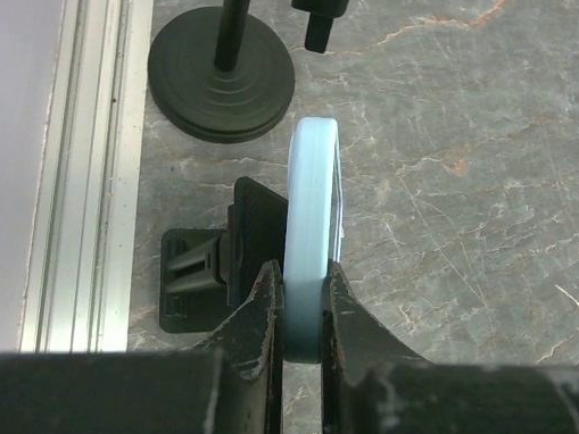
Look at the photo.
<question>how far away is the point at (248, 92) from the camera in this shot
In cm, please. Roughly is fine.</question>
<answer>The camera is separated from the point at (248, 92) by 34 centimetres.</answer>
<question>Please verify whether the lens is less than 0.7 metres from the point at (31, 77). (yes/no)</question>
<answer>Yes.</answer>
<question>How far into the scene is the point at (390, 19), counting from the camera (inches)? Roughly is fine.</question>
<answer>Looking through the camera, the point at (390, 19) is about 16 inches away.</answer>
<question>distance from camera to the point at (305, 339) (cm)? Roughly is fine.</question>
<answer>From the viewpoint of this photo, the point at (305, 339) is 9 centimetres away.</answer>
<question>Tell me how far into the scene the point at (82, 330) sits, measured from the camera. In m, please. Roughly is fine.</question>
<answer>The point at (82, 330) sits 0.30 metres from the camera.</answer>
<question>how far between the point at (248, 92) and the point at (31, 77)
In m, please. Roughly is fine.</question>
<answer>A string stretched from the point at (248, 92) to the point at (31, 77) would measure 0.15 metres.</answer>
